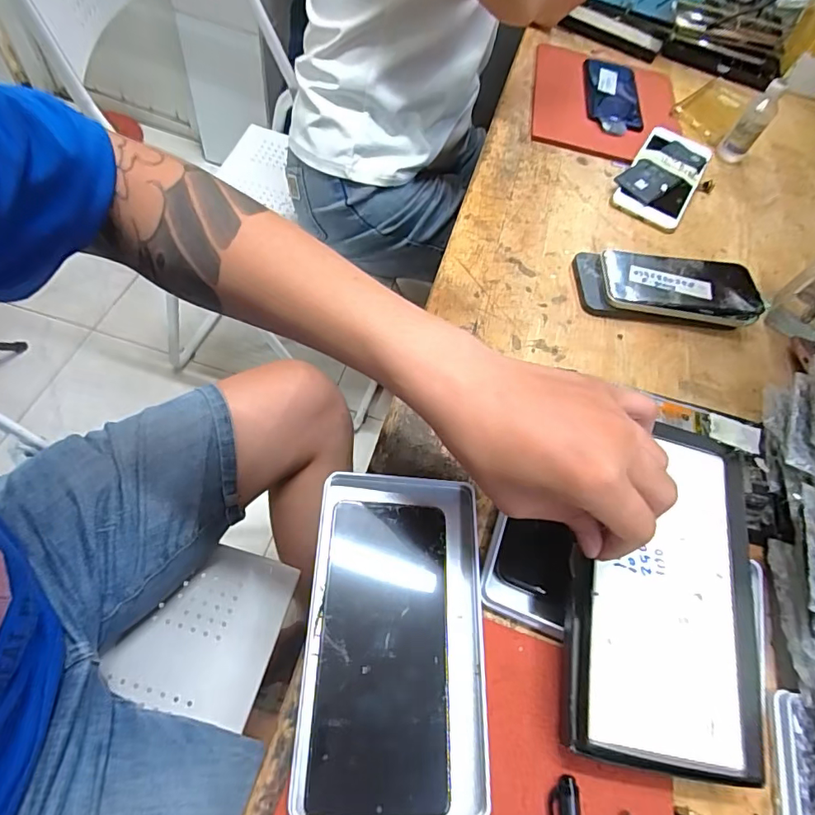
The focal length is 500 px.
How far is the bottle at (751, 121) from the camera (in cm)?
60.1
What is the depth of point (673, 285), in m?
0.462
